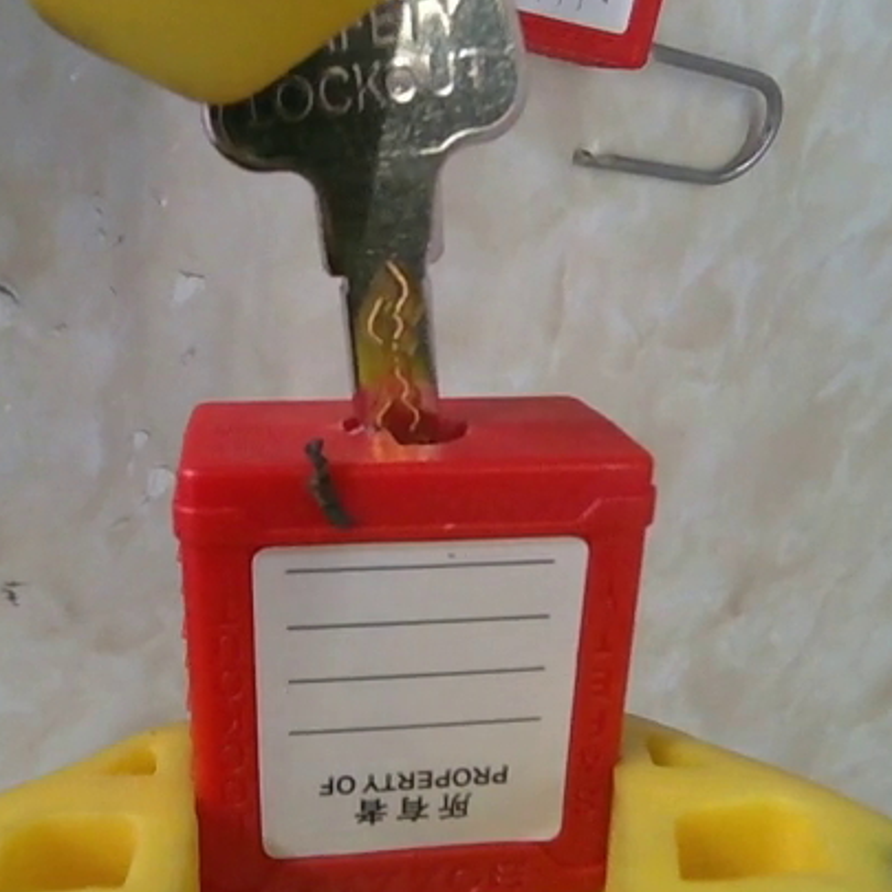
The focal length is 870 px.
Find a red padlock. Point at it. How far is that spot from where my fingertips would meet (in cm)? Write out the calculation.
Where the fingertips would meet: pixel (365, 763), depth ~ 9.3 cm
Red padlock: pixel (415, 648), depth ~ 7.0 cm
Ahead = object depth - fingertip depth = 7.0 - 9.3 = -2.3 cm
Right of the fingertips ~ 0.4 cm
Down from the fingertips ~ -1.8 cm
Straight-line distance = sqrt(ahead**2 + right**2 + down**2) = sqrt((-2.3)**2 + 0.4**2 + (-1.8)**2) = 2.9 cm
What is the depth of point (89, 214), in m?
0.178
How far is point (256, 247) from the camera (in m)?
0.194
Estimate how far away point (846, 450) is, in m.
0.300
